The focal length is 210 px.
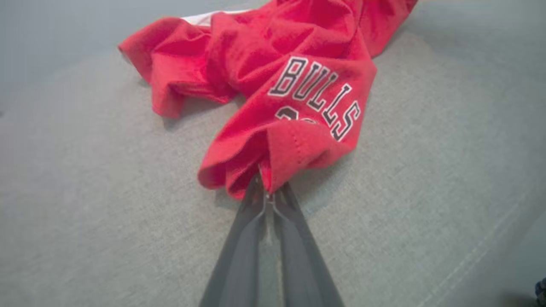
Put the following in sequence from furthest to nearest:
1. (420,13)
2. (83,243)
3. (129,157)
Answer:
(420,13) > (129,157) > (83,243)

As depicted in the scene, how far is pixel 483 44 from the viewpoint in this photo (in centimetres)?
22.3

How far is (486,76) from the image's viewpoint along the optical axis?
0.191 meters

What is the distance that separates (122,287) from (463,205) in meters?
0.208

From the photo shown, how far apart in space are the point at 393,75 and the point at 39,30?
725mm

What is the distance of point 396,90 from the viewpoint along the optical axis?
0.181 meters

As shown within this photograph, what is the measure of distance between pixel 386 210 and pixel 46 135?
28.4 centimetres

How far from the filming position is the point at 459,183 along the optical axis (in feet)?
0.447

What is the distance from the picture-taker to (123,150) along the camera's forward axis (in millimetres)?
161

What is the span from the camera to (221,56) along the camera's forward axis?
14.8 cm

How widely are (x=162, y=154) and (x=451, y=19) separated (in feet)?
1.219

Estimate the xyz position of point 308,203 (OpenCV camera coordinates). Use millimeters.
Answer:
(23, 35, 132)

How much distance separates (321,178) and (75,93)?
0.898 feet

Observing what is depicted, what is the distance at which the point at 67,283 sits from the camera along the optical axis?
0.111m

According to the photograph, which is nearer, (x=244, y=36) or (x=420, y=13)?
(x=244, y=36)

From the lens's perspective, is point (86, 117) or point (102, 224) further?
point (86, 117)

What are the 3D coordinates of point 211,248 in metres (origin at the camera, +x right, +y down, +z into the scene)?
(-0.034, 0.058, 0.120)

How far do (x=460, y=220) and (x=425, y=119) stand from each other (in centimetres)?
7.6

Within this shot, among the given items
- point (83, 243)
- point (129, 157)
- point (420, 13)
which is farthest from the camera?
point (420, 13)

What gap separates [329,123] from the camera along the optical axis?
13.0cm

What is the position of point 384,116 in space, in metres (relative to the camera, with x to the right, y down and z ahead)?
(0.089, -0.025, 0.165)

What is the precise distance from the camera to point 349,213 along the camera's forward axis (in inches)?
5.03

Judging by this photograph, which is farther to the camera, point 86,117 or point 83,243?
point 86,117
